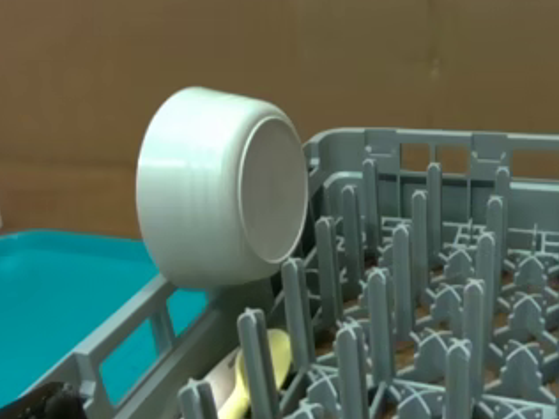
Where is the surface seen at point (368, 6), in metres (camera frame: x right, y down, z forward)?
(0.093, -0.208, 0.578)

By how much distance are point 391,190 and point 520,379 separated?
231mm

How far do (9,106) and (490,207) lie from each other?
72.4cm

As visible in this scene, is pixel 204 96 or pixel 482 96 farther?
pixel 482 96

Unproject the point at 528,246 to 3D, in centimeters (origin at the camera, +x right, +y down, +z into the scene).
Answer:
(21.5, 3.2, 47.2)

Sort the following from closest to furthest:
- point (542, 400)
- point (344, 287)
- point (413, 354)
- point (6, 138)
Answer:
point (542, 400) → point (413, 354) → point (344, 287) → point (6, 138)

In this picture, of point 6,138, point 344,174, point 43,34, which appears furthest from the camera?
point 6,138

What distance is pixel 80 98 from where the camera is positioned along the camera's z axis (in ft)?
2.66

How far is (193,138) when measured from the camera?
0.959 ft

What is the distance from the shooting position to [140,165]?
294 millimetres

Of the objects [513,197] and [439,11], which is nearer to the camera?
[513,197]

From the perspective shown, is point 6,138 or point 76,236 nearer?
point 76,236

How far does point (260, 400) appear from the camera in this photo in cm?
31.1

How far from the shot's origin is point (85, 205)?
0.70 meters

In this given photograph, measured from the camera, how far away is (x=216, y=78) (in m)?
0.70

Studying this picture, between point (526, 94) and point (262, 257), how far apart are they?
1.219 feet

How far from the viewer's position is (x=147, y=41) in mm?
720

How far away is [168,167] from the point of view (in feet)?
0.95

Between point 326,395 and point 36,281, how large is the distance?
1.060ft

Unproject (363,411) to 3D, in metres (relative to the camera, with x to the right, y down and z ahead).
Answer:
(0.043, 0.102, 0.288)

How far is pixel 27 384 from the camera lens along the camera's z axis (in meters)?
0.41

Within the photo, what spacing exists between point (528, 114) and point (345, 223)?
0.803 ft

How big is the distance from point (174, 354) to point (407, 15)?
0.41 meters
